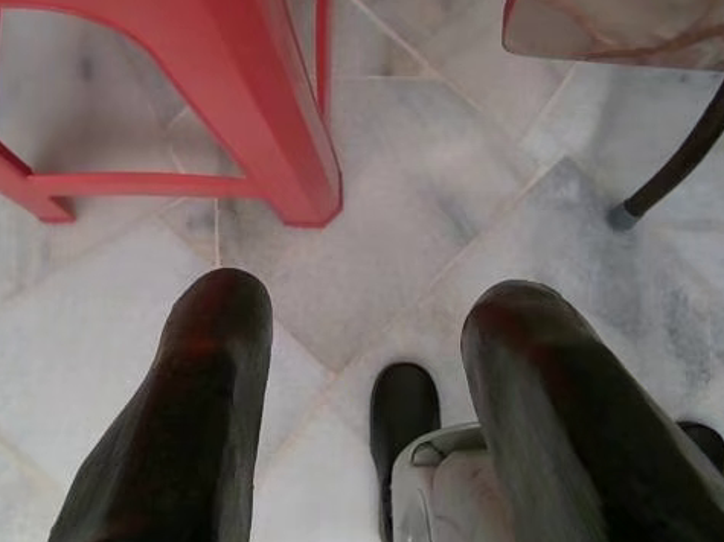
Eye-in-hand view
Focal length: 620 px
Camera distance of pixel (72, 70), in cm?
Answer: Roughly 67.7 cm
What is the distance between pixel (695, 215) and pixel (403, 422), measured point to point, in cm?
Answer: Roughly 38.1 cm
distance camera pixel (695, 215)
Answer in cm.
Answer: Roughly 67.2 cm
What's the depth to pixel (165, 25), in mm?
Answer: Roughly 269 mm
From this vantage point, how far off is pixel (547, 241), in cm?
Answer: Roughly 66.7 cm
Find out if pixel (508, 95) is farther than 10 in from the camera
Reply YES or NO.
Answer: YES
